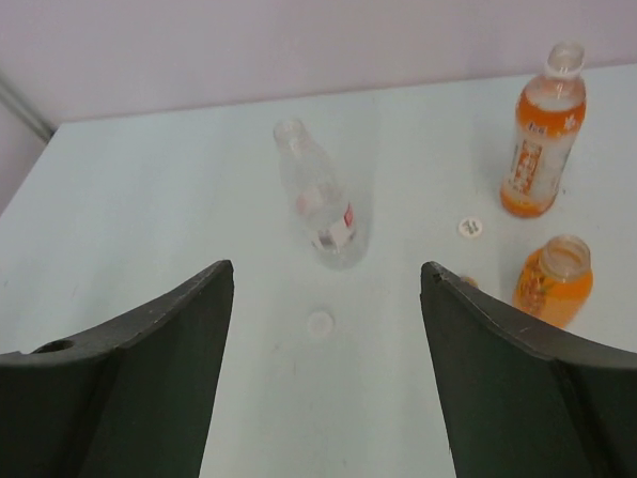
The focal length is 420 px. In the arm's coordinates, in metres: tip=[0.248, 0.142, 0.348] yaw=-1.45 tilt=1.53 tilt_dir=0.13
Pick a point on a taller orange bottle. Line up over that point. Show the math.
Taller orange bottle: pixel (550, 108)
Where the gripper would land: (408, 438)
Offset right in the picture ≈ 0.172 m
Offset up in the picture ≈ 0.236 m
Picture right, in the arm's axes = (cos(yaw), sin(yaw)) = (cos(-1.45), sin(-1.45)) = (0.121, -0.993)
Picture up, in the arm's axes = (-sin(yaw), cos(yaw)) = (0.993, 0.121)
Move = offset right × picture right + offset up × picture up = 0.172 × (0.121, -0.993) + 0.236 × (0.993, 0.121) = (0.255, -0.142) m
Target = tip + move = (0.248, 0.142) + (0.255, -0.142) = (0.503, 0.000) m
Length of the move = √(0.255² + (-0.142)²) = 0.292 m
Lined up already (within 0.02 m)? 0.292 ≥ 0.02, so no
